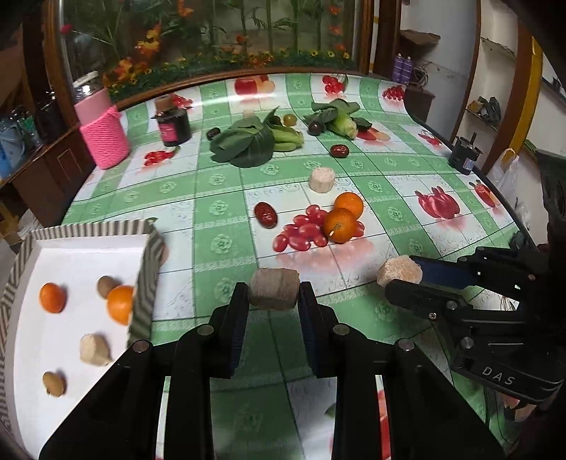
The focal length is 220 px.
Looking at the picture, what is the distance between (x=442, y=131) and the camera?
3.819 ft

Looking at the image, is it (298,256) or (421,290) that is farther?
(298,256)

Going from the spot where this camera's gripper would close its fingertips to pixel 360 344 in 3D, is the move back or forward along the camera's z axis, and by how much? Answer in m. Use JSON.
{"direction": "back", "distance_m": 0.063}

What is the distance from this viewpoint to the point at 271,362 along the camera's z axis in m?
0.13

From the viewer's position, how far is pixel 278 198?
23.8cm

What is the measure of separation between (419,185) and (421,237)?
0.11 m

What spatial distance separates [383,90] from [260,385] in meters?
0.65

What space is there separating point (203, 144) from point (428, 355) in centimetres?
40.4

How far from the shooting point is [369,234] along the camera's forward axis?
0.20 metres

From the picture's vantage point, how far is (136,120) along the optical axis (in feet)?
1.28

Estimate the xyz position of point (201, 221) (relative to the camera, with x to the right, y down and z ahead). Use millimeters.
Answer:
(-74, -11, 218)

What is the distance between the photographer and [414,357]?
5.6 centimetres

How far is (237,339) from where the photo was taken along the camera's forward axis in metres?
0.08

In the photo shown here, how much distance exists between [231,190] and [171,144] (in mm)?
186

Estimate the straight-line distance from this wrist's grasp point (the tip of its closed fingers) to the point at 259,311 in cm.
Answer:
4.0

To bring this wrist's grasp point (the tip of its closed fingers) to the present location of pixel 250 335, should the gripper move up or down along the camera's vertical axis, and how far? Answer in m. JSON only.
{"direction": "down", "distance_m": 0.041}

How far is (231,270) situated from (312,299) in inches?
3.92

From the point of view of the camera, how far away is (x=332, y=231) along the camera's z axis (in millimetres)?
182

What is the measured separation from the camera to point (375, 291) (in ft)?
0.55

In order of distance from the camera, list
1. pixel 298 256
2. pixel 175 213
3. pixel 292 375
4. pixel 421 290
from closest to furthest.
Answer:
pixel 421 290, pixel 292 375, pixel 298 256, pixel 175 213

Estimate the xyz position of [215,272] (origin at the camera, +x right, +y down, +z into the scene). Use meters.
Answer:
(-0.049, 0.034, 0.181)

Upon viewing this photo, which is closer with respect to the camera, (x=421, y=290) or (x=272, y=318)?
(x=421, y=290)

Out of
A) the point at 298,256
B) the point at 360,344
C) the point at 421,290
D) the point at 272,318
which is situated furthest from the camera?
the point at 298,256

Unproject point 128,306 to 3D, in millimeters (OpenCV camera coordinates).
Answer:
(-105, 55, 128)

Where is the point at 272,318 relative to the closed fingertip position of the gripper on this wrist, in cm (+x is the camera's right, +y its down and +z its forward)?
(0.0, 3.0, 2.5)

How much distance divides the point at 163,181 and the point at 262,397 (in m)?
0.27

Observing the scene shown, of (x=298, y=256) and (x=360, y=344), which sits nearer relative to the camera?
(x=360, y=344)
